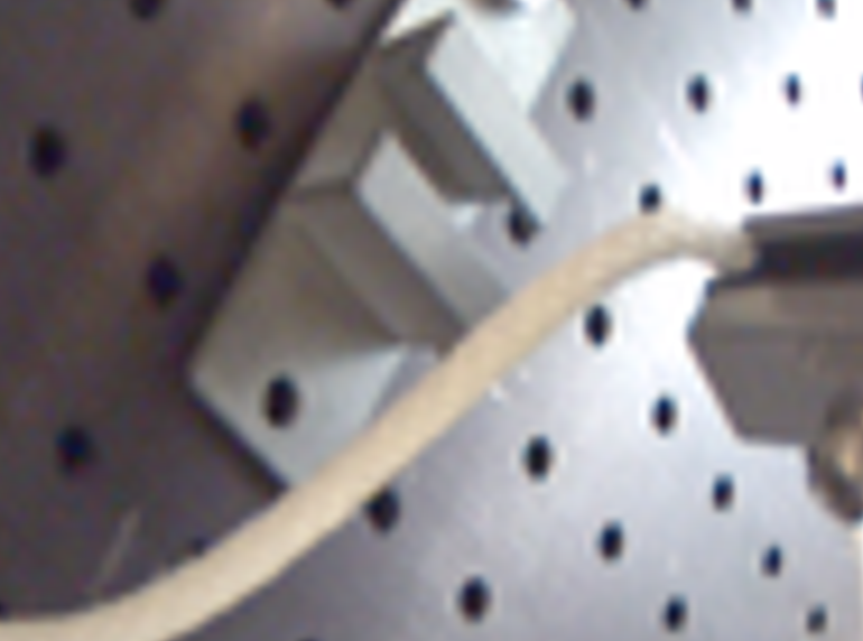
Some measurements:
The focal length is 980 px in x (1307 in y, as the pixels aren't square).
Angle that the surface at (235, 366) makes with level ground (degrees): 1
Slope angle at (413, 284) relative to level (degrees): 87
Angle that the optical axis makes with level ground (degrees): 59
